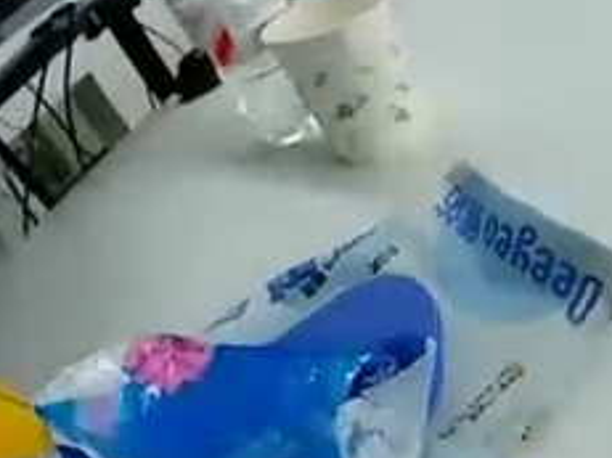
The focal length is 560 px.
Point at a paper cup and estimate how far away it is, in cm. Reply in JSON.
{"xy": [335, 43], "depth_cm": 23.5}
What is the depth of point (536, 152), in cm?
24.7
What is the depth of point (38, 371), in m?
0.293
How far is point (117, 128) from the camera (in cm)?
176.9
